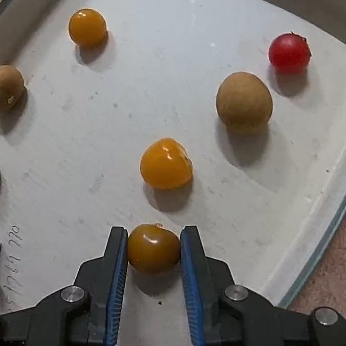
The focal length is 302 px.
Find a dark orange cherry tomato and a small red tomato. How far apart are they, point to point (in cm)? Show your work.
Dark orange cherry tomato: pixel (153, 248), depth ≈ 11.2 cm
Small red tomato: pixel (289, 51), depth ≈ 11.9 cm
Offset across the image ≈ 10.3 cm
Depth offset = 11.9 - 11.2 = 0.7 cm
Total distance = √(offset across the image² + depth offset²) = √(10.3² + 0.7²) = 10.3 cm
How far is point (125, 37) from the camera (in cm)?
15.8
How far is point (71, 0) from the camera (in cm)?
17.7
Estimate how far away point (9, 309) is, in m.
0.14
